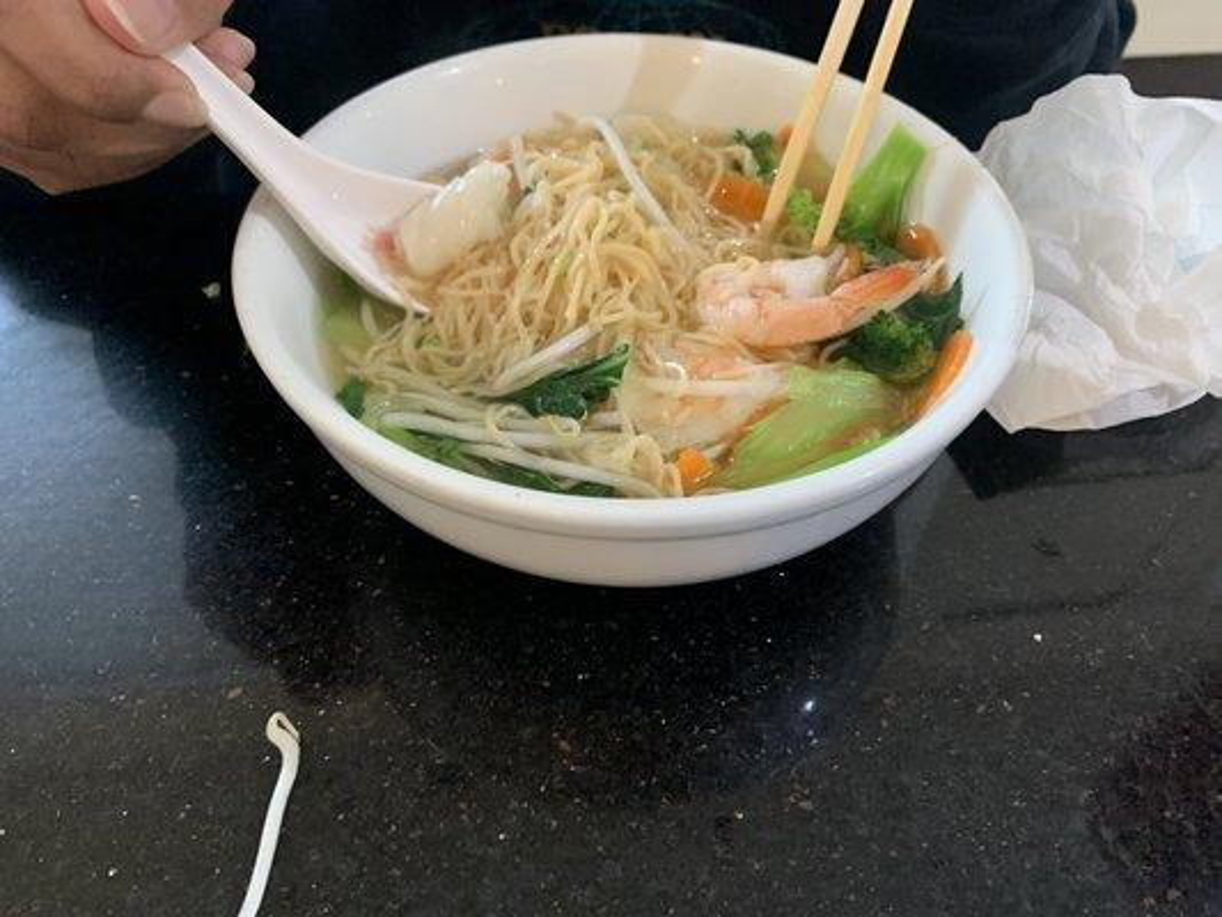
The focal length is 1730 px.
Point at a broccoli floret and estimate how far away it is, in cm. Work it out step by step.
Position in the image: (893, 349)
Endpoints: (849, 338), (936, 358)
Apparent span = √((936 - 849)² + (358 - 338)²) = 89 px
Physical span ≈ 2.3 cm
Depth = focal length · physical span / apparent span = 1730 · 2.3 / 89 = 44.7 cm
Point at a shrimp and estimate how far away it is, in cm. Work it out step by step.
Position in the image: (801, 299)
Endpoints: (698, 308), (936, 276)
Apparent span = √((936 - 698)² + (308 - 276)²) = 240 px
Physical span ≈ 6.2 cm
Depth = focal length · physical span / apparent span = 1730 · 6.2 / 240 = 44.7 cm
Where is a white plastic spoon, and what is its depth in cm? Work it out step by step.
Position in the image: (308, 177)
Endpoints: (168, 53), (420, 306)
Apparent span = √((420 - 168)² + (306 - 53)²) = 357 px
Physical span ≈ 9.1 cm
Depth = focal length · physical span / apparent span = 1730 · 9.1 / 357 = 44.1 cm
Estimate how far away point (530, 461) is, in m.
0.419
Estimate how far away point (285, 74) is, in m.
0.585
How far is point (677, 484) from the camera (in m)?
0.411
